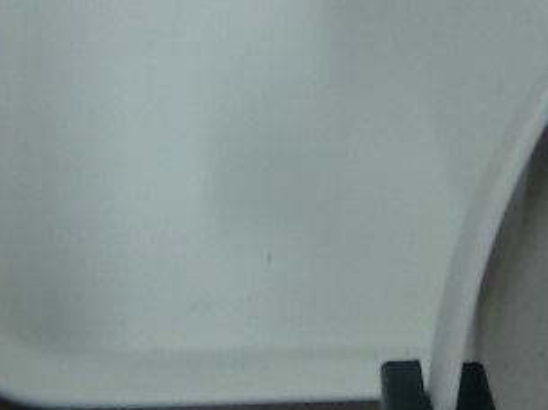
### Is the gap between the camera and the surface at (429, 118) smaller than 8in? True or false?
false

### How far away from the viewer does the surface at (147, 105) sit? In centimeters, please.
23.5cm

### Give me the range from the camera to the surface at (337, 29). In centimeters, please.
24.2cm

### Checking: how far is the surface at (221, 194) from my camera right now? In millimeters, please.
243mm

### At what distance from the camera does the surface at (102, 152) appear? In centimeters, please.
23.5cm

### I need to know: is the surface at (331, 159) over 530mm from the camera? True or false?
false

